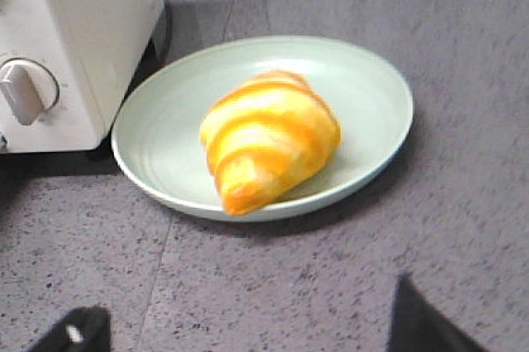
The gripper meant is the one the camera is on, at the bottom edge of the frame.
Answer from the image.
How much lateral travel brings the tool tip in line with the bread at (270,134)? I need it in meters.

For the bread at (270,134): 0.015 m to the right.

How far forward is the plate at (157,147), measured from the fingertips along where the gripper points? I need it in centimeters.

Still 30.9 cm.

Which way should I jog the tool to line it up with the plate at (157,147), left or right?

I'm going with left.

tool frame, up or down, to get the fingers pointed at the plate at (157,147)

In the gripper's own frame, pointing straight at the plate at (157,147) requires the gripper to move down.

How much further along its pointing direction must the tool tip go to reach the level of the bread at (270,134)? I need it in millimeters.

Approximately 226 mm.

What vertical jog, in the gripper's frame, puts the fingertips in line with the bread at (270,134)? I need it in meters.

The gripper's vertical error to the bread at (270,134), expressed in its own frame, is 0.026 m down.

